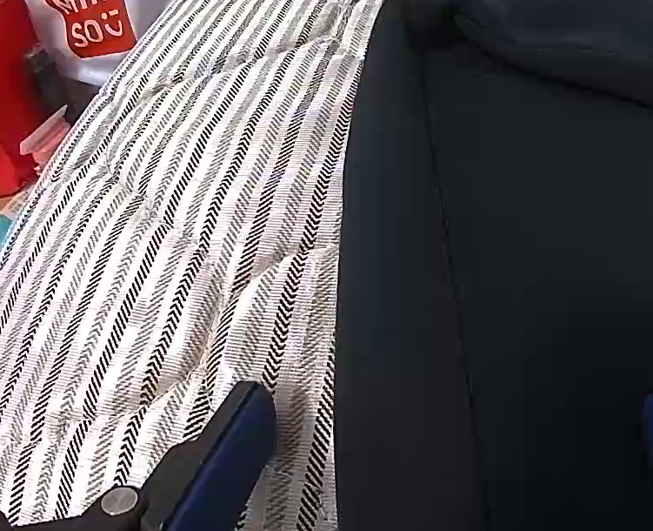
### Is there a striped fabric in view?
Yes, a quilted fabric with stripes is in view.

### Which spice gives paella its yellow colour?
Saffron

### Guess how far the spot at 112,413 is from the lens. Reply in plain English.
Maybe 126 mm.

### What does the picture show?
A striped quilted surface with a large black item lying on it, part of a gripper at the bottom, and some red and white items in the top left corner.

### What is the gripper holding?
The gripper doesn't appear to be holding anything.

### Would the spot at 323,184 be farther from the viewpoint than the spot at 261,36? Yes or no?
No.

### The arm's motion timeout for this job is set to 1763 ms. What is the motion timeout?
1763 ms

